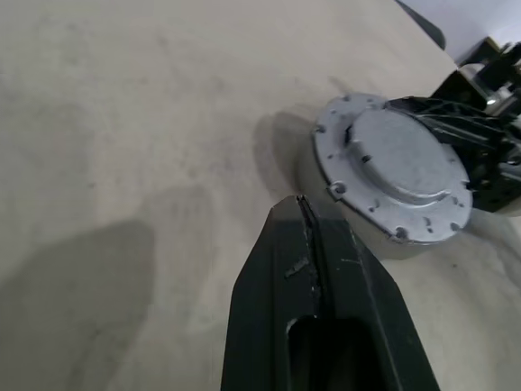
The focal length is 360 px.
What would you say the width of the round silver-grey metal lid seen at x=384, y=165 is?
Around 9.6 centimeters
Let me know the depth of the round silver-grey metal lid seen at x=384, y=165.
Around 17.9 centimeters
